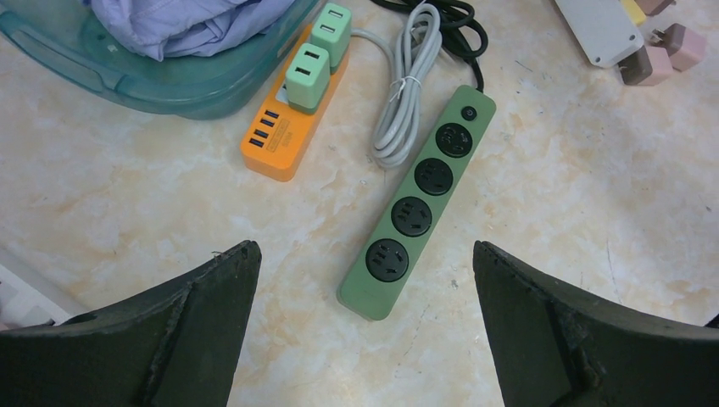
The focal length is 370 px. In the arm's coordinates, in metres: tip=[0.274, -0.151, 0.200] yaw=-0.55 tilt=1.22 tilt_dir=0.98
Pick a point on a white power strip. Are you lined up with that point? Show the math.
White power strip: pixel (36, 304)
Where the gripper would land if lowered vertically: (345, 293)
Offset right in the image ≈ -0.223 m
Offset up in the image ≈ -0.013 m
Image right, in the arm's axes = (cos(yaw), sin(yaw)) = (cos(-0.55), sin(-0.55)) = (0.853, -0.523)
Image up, in the arm's axes = (-sin(yaw), cos(yaw)) = (0.523, 0.853)
Move = offset right × image right + offset up × image up = -0.223 × (0.853, -0.523) + (-0.013) × (0.523, 0.853) = (-0.197, 0.106) m
New position = tip + move = (0.274, -0.151) + (-0.197, 0.106) = (0.077, -0.045) m
Length of the move = √((-0.197)² + 0.106²) = 0.224 m
Lined up (within 0.02 m)? 0.224 ≥ 0.02, so no
